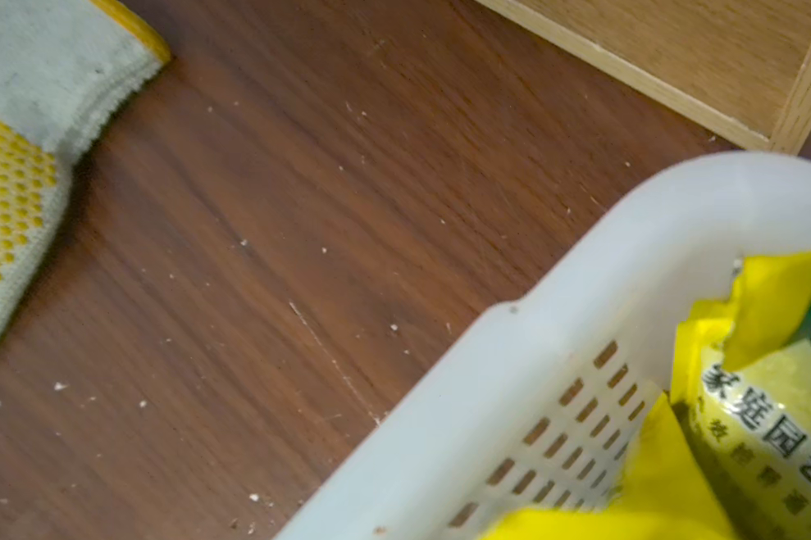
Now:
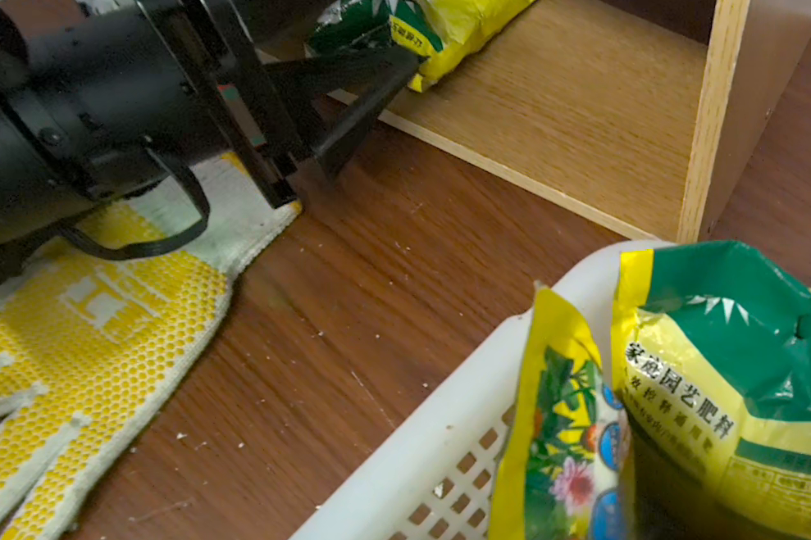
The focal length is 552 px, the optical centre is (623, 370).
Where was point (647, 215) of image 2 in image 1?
[725, 86]
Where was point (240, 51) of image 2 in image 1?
out of view
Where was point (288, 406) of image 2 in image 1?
[203, 351]
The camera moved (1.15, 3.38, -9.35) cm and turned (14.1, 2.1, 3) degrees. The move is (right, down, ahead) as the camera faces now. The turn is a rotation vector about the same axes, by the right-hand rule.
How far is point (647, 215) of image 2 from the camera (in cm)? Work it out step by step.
Same point in image 1: (725, 86)
Lens distortion: small, but non-square pixels can throw off triangulation
Estimated depth ≈ 33.6 cm
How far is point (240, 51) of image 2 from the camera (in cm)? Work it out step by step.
Same point in image 1: out of view, so can't triangulate
Estimated depth ≈ 23.1 cm
